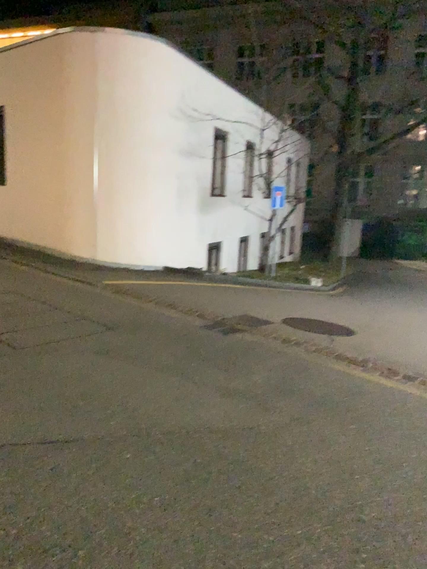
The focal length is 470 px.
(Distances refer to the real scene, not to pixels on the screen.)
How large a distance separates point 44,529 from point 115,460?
2.13 feet

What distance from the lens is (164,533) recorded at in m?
2.25

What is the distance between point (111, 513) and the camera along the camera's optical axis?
2.35 meters

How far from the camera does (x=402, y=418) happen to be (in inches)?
149

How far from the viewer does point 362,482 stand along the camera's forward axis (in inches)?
112

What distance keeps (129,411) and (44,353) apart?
135 centimetres

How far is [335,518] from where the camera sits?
98.3 inches

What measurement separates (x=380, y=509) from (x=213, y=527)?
0.96 meters

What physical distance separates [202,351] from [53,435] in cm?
213

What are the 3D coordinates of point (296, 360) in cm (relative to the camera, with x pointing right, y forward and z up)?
(87, 492, -85)

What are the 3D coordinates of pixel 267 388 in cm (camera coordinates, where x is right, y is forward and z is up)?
(47, 411, -96)

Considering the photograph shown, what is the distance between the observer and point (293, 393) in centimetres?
407

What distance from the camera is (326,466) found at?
9.75 ft

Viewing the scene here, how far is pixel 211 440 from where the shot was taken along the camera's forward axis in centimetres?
317

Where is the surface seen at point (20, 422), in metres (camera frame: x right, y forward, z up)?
(-1.28, 3.13, -0.96)

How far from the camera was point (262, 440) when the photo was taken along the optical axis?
323 cm
